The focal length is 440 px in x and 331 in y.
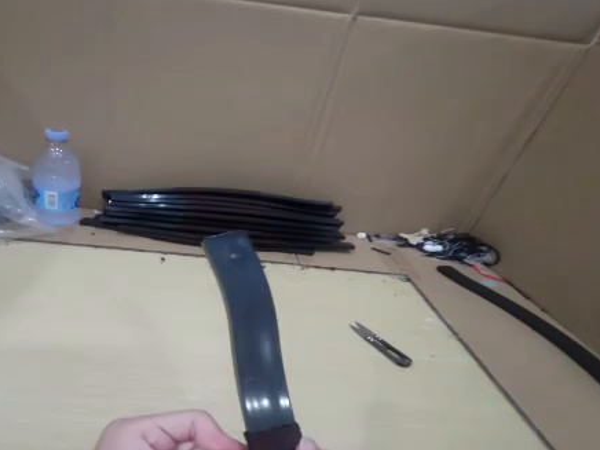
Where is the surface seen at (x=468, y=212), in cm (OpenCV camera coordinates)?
(30.7, -2.5, 90.7)

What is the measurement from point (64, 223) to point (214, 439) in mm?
586

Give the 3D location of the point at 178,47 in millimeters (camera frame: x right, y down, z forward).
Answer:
(-179, -340, 652)

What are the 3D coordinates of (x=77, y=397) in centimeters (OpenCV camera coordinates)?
(-19.2, 19.9, 33.1)

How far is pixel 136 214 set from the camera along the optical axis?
68.8 cm

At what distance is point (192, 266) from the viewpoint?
60.6cm

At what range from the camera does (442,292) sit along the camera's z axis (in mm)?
700

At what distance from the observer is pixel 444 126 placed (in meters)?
0.81

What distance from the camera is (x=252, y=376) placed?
0.21 metres

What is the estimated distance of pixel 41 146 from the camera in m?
0.66

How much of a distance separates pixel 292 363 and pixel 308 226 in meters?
0.37

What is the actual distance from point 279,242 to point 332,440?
442 mm

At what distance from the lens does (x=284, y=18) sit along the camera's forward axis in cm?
66.4

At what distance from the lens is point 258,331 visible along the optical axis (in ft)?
0.72

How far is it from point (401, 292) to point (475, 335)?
4.86 inches

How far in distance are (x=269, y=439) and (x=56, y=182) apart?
23.99 inches

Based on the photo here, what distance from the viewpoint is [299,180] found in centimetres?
80.3
